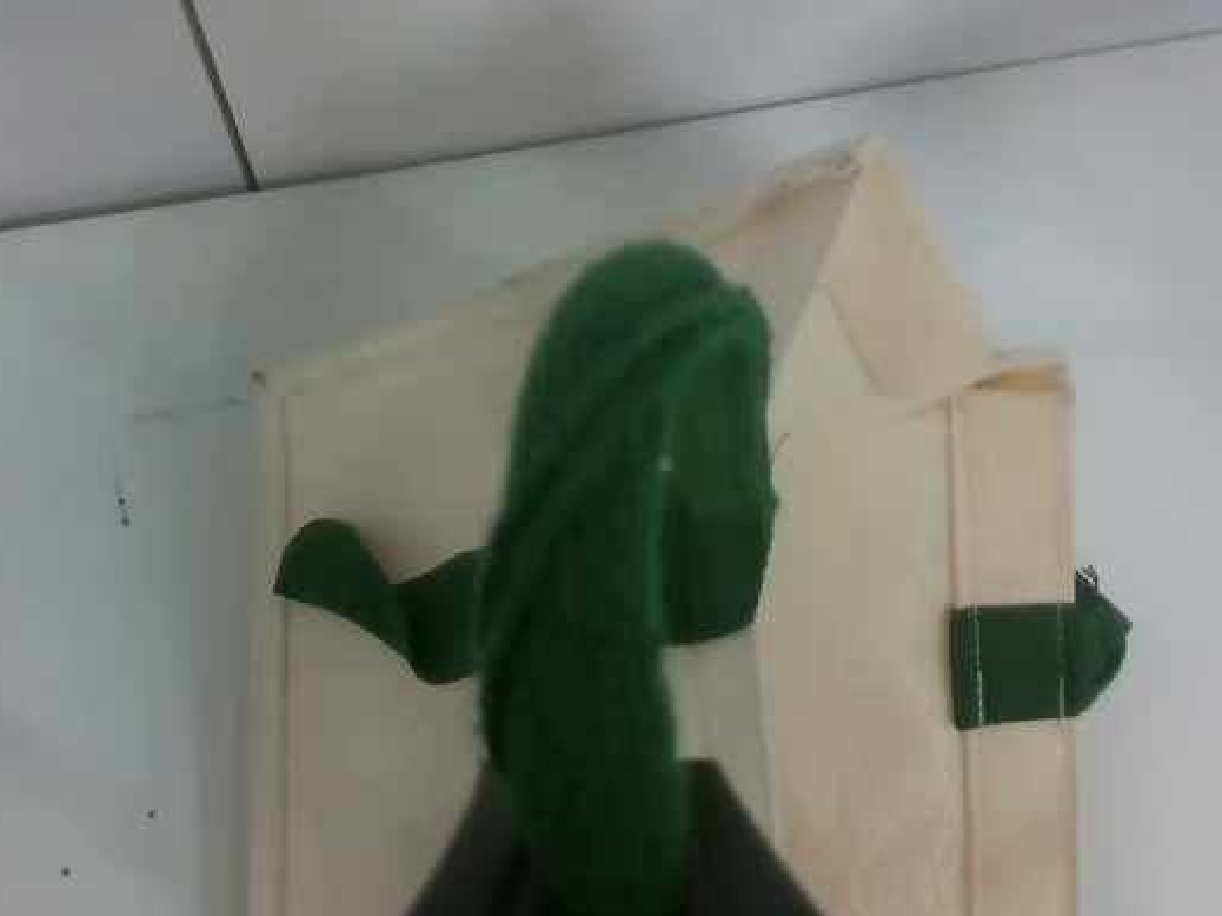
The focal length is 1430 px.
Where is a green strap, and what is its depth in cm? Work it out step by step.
Location: (1037, 660)
Opposite edges: (1034, 605), (1047, 720)
Size in pixels = √((1047 - 1034)² + (720 - 605)²) = 116 px
Physical size ≈ 3.7 cm
Distance = focal length · physical size / size in pixels = 1430 · 3.7 / 116 = 45.6 cm
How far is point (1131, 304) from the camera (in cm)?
52.0
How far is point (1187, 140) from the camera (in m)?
0.538
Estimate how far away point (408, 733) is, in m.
0.455
